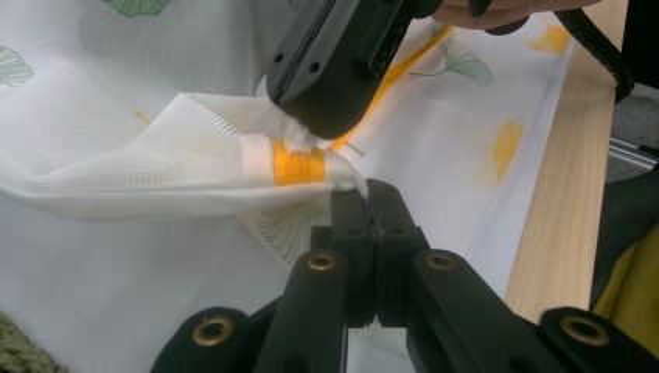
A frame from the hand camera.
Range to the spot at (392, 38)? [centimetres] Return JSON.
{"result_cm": 11.4}

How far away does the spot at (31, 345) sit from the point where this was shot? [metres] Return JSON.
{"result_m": 0.125}

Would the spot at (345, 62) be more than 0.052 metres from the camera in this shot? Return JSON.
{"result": true}

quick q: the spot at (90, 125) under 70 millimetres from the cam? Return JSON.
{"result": false}

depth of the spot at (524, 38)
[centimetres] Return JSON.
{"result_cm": 26.1}

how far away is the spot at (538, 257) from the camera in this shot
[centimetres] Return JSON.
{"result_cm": 17.5}

